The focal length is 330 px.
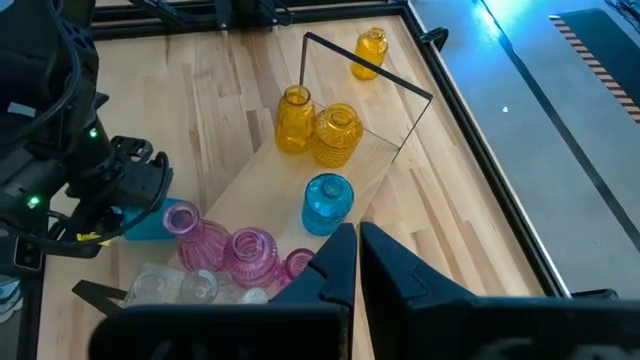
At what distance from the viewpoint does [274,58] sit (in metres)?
0.674

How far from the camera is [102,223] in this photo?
38.1 cm

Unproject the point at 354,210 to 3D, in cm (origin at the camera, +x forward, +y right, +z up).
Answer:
(50.1, 4.3, -4.8)

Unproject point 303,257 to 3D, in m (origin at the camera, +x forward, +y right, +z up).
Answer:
(0.374, -0.026, -0.090)

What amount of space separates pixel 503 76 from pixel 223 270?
2.145 m

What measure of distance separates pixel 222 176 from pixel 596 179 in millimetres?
1988

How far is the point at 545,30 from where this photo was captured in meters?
2.218

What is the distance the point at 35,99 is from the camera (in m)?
0.264

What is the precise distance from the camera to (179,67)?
635 mm

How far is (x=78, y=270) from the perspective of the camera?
17.93 inches

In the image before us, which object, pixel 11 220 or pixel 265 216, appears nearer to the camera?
pixel 11 220

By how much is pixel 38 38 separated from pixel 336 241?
317mm

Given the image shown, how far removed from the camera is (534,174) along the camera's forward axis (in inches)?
66.26

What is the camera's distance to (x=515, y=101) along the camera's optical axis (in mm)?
1897

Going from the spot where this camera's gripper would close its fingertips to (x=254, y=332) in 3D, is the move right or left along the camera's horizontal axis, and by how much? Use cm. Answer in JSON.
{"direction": "left", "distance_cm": 1.8}

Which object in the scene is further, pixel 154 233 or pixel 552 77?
pixel 552 77

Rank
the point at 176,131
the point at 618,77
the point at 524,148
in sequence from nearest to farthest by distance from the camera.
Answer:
the point at 176,131
the point at 524,148
the point at 618,77

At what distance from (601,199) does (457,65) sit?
1.064m

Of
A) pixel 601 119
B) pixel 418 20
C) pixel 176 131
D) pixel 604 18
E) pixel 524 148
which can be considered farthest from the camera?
pixel 604 18

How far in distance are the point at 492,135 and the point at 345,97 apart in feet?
4.647

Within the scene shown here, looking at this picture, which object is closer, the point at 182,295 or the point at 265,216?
the point at 182,295

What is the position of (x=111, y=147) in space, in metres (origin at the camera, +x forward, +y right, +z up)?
(0.366, -0.245, 0.036)

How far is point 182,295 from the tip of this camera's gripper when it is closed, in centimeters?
28.2

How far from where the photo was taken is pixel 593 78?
205.1cm

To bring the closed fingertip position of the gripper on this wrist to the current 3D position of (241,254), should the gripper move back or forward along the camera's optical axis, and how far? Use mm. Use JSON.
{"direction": "forward", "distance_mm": 234}

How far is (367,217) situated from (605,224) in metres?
1.692

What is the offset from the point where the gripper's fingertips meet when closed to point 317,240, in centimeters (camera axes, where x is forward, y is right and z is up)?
(36.5, -2.4, -7.0)
